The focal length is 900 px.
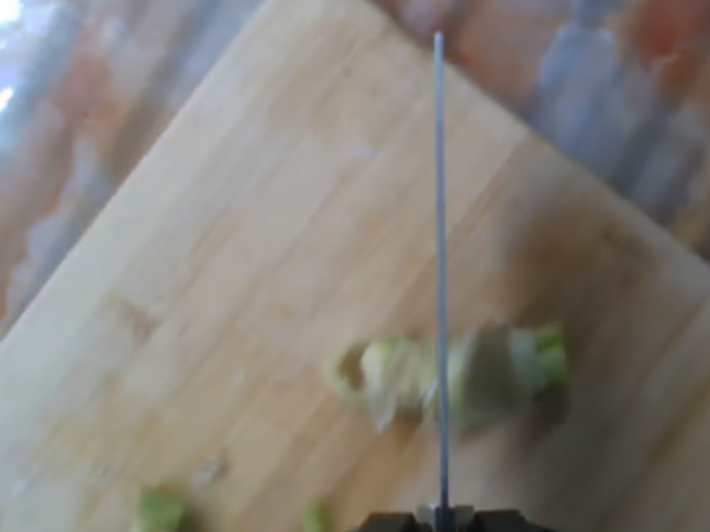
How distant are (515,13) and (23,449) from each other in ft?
0.738

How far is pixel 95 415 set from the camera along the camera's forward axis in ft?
1.034

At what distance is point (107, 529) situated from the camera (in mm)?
315

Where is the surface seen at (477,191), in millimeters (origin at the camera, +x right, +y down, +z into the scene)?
(41, -25, 302)

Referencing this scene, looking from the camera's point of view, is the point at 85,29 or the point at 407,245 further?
the point at 85,29

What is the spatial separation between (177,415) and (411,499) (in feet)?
0.274

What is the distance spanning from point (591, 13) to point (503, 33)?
0.032 metres

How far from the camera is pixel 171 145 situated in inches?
12.33

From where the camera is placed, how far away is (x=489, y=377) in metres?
0.301

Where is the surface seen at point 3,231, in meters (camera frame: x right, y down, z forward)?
(-0.123, -0.012, 0.338)

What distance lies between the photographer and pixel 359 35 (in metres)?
0.306

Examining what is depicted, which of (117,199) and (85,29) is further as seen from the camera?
(85,29)

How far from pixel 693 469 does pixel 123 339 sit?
19.6 cm

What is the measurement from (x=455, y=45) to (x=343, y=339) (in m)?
0.111

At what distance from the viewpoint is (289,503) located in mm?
308

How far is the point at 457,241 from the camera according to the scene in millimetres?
303

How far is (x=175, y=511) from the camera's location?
31.1 cm

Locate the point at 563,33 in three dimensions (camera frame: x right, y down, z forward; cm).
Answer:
(7.4, -8.3, 31.6)

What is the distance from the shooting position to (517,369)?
30.0 centimetres

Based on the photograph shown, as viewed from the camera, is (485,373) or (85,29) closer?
(485,373)

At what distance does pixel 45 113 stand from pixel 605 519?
24.1 centimetres
